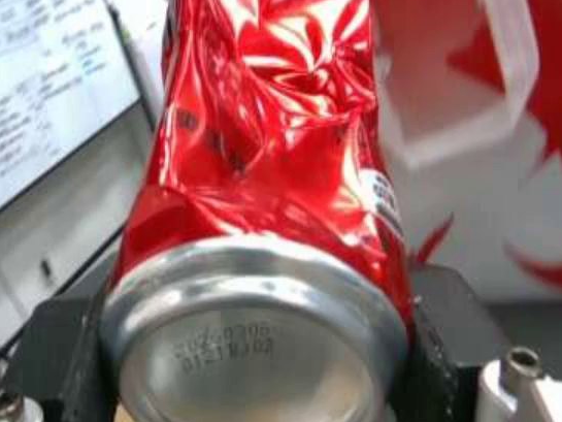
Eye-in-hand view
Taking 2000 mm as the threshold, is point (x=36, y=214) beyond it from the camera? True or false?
True.

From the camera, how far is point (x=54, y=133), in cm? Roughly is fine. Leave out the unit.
258

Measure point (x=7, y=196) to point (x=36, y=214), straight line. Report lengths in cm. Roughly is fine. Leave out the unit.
37

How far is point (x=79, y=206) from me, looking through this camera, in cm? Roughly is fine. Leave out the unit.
293

